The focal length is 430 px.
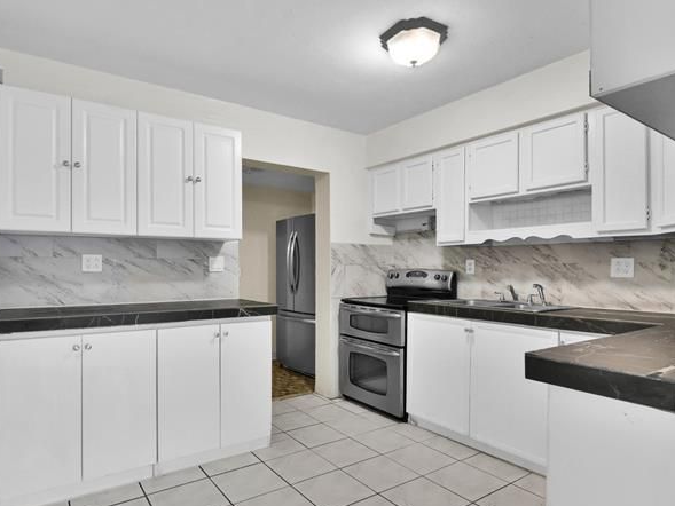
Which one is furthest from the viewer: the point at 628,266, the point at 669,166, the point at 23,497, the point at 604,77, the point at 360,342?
the point at 360,342

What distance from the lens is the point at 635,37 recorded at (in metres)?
1.03

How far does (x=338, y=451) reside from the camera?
109 inches

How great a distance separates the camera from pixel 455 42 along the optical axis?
8.42ft

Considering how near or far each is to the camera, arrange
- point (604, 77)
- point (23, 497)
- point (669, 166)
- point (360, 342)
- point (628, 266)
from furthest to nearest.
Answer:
point (360, 342)
point (628, 266)
point (669, 166)
point (23, 497)
point (604, 77)

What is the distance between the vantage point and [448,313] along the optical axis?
3048 mm

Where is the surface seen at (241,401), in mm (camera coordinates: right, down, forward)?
(-631, 962, 2716)

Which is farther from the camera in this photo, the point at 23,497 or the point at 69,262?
the point at 69,262

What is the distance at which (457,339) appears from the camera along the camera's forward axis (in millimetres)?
3006

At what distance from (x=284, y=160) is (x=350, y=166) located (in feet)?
2.44

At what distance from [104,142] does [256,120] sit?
1.33 metres

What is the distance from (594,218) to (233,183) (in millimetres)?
2323

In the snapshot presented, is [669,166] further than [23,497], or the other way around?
[669,166]

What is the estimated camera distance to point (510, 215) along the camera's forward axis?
11.2ft

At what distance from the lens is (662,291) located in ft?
8.71

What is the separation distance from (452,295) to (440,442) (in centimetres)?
121

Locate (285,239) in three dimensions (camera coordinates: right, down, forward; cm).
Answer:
(-64, -16, 514)

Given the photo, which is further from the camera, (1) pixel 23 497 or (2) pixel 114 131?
(2) pixel 114 131

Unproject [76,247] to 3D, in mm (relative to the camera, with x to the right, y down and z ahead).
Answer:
(-1724, -33, 2707)

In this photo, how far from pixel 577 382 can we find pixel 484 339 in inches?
75.4

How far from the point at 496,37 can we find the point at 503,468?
8.33 feet

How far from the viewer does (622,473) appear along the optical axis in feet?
3.05

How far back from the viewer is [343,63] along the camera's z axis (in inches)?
110
